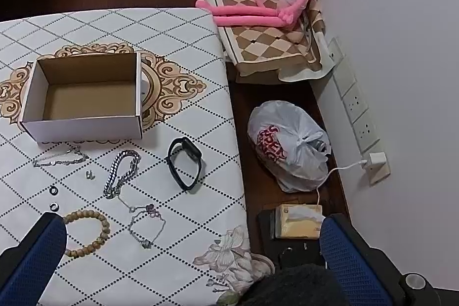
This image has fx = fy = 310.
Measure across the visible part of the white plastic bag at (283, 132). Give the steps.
True size ≈ 31.1 cm
Edges: (262, 103), (321, 184)
Size in the image = √((321 − 262)² + (184 − 103)²) = 100 px
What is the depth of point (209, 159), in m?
0.468
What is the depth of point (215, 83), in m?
0.538
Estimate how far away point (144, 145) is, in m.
0.470
